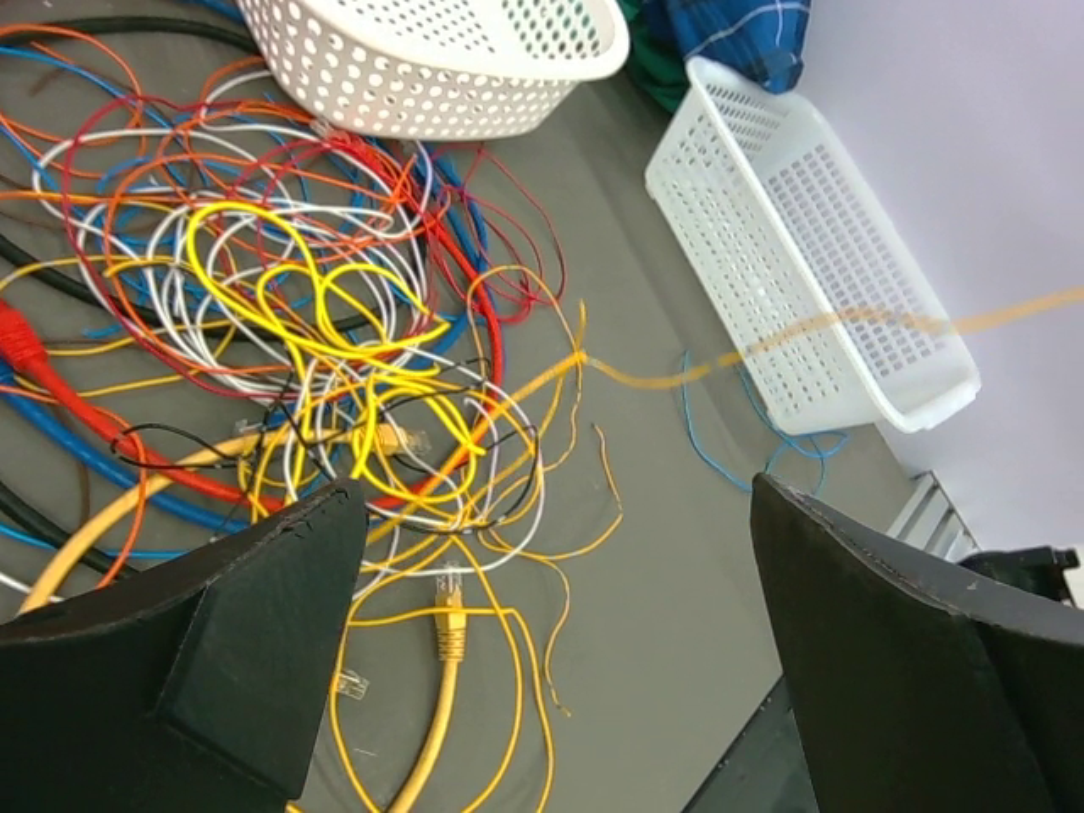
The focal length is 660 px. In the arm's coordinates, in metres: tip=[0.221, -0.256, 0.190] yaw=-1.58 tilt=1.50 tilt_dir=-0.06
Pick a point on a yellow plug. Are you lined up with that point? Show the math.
Yellow plug: at (449, 585)
Spot straight below the gripper: (303, 656)
Gap right in the picture ≈ 0.059 m
Gap up in the picture ≈ 0.041 m
Picture right, in the arm's axes = (cos(yaw), sin(yaw)) = (cos(-1.58), sin(-1.58)) = (-0.009, -1.000)
Picture up, in the arm's axes = (-sin(yaw), cos(yaw)) = (1.000, -0.009)
Move = gap right × picture right + gap up × picture up = 0.059 × (-0.009, -1.000) + 0.041 × (1.000, -0.009) = (0.040, -0.059) m
New position = tip + move = (0.221, -0.256) + (0.040, -0.059) = (0.261, -0.315) m
Length of the move = √(0.040² + (-0.059)²) = 0.071 m
Lined up (within 0.02 m)? 0.071 ≥ 0.02, so no
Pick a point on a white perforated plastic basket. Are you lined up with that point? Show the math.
White perforated plastic basket: at (788, 241)
Spot straight below the gripper: (303, 656)
Gap right in the picture ≈ 0.253 m
Gap up in the picture ≈ 0.313 m
Picture right, in the arm's axes = (cos(yaw), sin(yaw)) = (cos(-1.58), sin(-1.58)) = (-0.009, -1.000)
Picture up, in the arm's axes = (-sin(yaw), cos(yaw)) = (1.000, -0.009)
Move = gap right × picture right + gap up × picture up = 0.253 × (-0.009, -1.000) + 0.313 × (1.000, -0.009) = (0.311, -0.256) m
New position = tip + move = (0.221, -0.256) + (0.311, -0.256) = (0.532, -0.512) m
Length of the move = √(0.311² + (-0.256)²) = 0.403 m
Lined up (within 0.02 m)? 0.403 ≥ 0.02, so no
